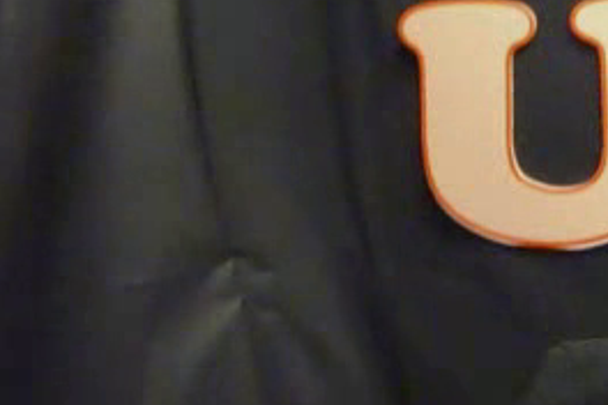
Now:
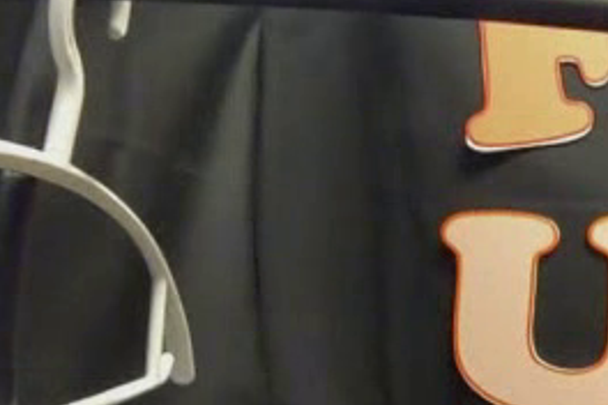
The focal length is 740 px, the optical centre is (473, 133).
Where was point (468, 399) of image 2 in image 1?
[447, 227]
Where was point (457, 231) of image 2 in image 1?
[416, 26]
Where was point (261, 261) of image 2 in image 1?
[202, 88]
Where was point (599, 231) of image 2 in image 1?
[584, 16]
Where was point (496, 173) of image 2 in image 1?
out of view
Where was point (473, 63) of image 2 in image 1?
out of view
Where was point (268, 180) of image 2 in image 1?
out of view
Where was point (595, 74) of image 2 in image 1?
out of view
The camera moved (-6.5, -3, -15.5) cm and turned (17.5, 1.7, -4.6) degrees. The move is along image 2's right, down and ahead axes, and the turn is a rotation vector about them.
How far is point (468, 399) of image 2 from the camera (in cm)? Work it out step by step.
Same point in image 1: (447, 227)
Lens distortion: too large to triangulate
Estimated depth ~ 94.1 cm
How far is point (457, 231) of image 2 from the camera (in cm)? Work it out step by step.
Same point in image 1: (416, 26)
Lens distortion: too large to triangulate
Estimated depth ~ 98.1 cm
